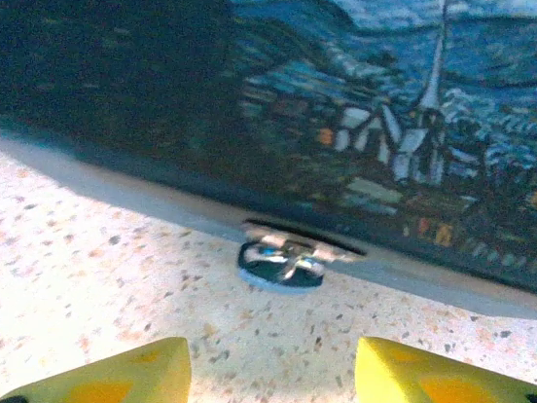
What is the Euclidean distance from the gripper fingertips to the padlock at (283, 263)? No need to be exact. -> 1 in from the fingertips.
